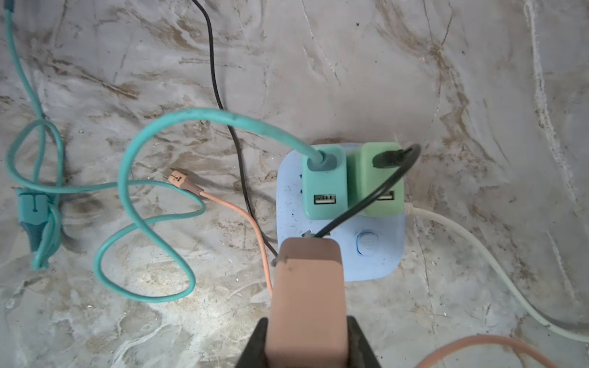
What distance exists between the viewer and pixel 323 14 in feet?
0.728

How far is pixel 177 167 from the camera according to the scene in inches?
8.67

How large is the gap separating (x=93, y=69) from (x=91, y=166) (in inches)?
3.06

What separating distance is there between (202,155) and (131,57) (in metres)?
0.100

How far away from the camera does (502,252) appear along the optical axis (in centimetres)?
20.9

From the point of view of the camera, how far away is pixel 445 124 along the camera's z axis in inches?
8.46

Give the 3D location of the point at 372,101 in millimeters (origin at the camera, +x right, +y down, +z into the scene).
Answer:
(69, -68, 218)

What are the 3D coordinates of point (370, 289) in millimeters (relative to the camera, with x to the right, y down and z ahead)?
(66, 86, 211)

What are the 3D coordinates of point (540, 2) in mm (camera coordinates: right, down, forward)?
(225, -154, 217)

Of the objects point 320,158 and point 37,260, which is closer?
point 320,158

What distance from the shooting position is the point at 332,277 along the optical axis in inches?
3.49

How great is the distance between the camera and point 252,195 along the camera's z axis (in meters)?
0.217

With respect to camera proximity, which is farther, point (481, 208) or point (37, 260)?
point (481, 208)

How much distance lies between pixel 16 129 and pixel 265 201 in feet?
0.719

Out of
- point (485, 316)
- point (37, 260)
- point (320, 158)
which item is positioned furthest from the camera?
point (485, 316)

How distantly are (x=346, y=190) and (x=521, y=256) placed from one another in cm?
19.5

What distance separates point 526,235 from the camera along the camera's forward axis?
0.685ft

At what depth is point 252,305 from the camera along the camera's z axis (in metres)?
0.213

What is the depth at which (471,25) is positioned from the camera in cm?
21.8

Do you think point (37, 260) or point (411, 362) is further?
point (411, 362)

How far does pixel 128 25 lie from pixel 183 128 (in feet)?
0.315

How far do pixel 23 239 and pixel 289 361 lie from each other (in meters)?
0.271

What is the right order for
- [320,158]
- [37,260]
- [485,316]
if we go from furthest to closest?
[485,316]
[37,260]
[320,158]
